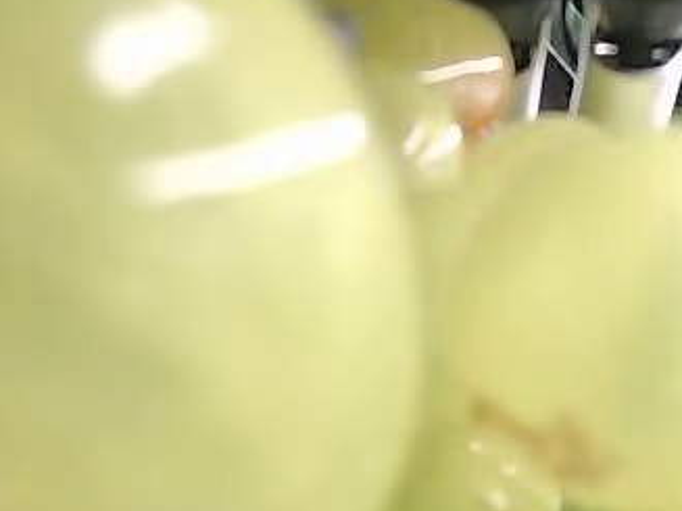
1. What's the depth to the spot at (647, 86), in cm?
Approximately 10.1 cm.
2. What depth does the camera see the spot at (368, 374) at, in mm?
It's about 56 mm away.
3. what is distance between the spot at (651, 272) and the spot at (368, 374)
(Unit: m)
The distance is about 0.028 m.
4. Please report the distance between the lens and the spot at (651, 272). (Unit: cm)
Around 5.9 cm.
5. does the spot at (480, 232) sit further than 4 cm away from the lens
Yes.
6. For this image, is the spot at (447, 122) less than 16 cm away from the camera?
Yes.
